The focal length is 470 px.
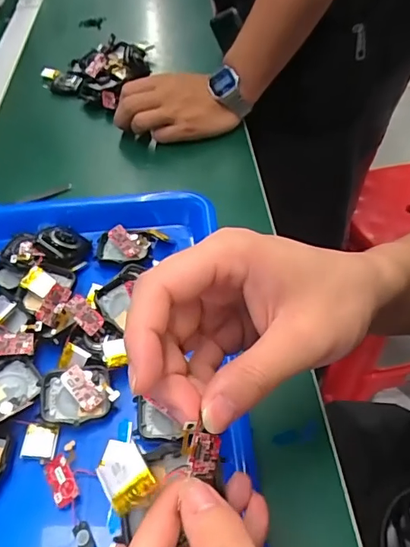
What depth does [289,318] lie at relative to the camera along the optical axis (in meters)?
0.208

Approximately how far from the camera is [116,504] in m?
0.184

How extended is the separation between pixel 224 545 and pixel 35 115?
56.8cm

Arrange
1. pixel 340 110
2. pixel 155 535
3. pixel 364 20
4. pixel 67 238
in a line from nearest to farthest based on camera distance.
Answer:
pixel 155 535 < pixel 67 238 < pixel 364 20 < pixel 340 110

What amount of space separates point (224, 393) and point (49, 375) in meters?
0.160

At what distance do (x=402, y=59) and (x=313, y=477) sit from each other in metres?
0.553

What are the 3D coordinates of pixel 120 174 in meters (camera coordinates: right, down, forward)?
(-0.106, -0.124, 0.596)

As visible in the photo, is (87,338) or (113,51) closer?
(87,338)

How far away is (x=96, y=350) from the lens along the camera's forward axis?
1.083ft

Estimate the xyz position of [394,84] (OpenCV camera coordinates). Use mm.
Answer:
(253, -252, 632)

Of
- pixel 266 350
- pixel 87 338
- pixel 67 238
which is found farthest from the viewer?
pixel 67 238

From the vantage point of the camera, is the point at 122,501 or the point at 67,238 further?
the point at 67,238

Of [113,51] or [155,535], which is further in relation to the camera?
[113,51]

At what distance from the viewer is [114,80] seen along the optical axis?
1.976 ft

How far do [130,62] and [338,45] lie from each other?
0.836 ft

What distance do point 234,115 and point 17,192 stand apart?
31.1cm

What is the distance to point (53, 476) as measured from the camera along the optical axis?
0.276m

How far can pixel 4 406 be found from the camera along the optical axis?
303 millimetres

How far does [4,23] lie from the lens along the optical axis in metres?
0.846

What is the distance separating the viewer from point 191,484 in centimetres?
18.8

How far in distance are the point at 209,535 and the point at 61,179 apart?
0.531 meters

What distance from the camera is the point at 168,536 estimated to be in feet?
0.588

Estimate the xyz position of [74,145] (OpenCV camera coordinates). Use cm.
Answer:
(-16.1, -15.8, 59.0)
